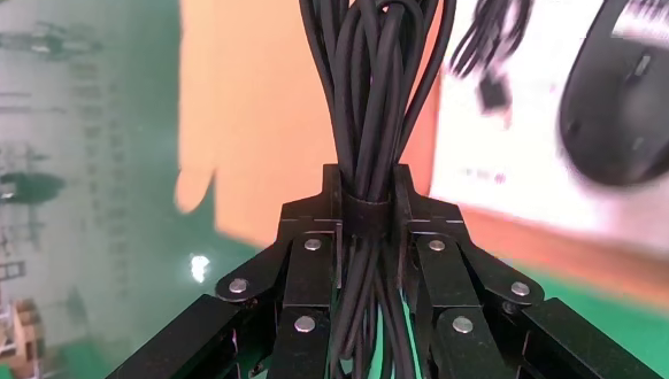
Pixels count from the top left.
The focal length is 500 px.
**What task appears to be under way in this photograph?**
Gripping a bundle of black cables

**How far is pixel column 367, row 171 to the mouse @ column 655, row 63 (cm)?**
14.5 cm

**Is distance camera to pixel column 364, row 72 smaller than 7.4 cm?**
Nope

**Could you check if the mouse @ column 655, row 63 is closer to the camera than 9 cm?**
Nope

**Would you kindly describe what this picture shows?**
A black mechanical gripper holds a bundle of dark cables over a green surface, with an orange sheet-like object, a black computer mouse, and another dark cable on a white surface behind it.

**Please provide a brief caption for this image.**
Black gripper holding bundled cables above a table

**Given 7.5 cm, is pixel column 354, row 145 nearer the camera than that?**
Nope

